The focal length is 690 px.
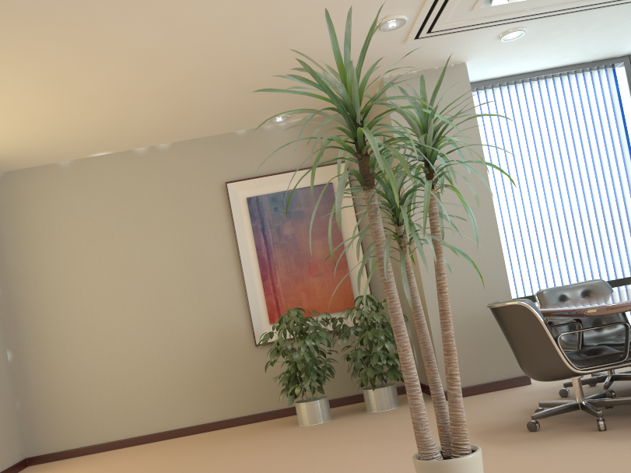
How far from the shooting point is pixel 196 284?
710 centimetres

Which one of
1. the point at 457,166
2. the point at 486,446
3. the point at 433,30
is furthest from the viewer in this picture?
the point at 457,166

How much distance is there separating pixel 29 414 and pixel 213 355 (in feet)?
6.50

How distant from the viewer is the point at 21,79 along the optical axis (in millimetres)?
4980

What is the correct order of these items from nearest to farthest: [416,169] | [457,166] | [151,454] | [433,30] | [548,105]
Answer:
1. [416,169]
2. [433,30]
3. [151,454]
4. [457,166]
5. [548,105]

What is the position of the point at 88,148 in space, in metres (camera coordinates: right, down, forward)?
(-2.27, -0.88, 6.88)

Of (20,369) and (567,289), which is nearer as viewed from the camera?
(567,289)

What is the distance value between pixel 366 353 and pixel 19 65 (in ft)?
12.0

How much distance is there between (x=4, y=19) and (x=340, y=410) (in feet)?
14.9

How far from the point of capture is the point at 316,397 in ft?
21.3

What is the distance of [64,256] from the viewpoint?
7.04 metres

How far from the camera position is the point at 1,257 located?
6.99 metres

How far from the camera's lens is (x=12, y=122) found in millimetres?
5773

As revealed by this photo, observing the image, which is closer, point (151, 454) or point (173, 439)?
point (151, 454)

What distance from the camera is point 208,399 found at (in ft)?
22.8

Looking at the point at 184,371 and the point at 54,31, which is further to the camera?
the point at 184,371

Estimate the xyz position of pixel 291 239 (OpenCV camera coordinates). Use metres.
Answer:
(-0.25, 0.03, 7.19)

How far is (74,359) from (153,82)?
307cm

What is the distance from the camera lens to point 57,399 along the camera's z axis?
270 inches

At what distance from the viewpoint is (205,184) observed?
7.24m

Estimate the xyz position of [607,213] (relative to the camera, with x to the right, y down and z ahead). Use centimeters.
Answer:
(304, -23, 734)

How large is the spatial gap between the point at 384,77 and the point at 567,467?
13.6ft

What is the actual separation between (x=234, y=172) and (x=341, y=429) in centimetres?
299
